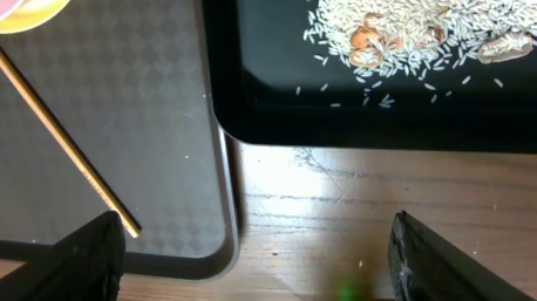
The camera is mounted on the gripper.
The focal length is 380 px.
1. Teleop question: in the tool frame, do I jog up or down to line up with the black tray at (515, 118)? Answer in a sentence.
In the end effector's frame, pointing straight at the black tray at (515, 118) requires the gripper to move down.
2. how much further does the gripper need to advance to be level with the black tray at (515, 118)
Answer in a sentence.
The black tray at (515, 118) lies ahead of the gripper tips, along the gripper axis, by 13.5 centimetres.
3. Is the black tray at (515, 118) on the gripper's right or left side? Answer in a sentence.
The side of the gripper that the black tray at (515, 118) is on is the right.
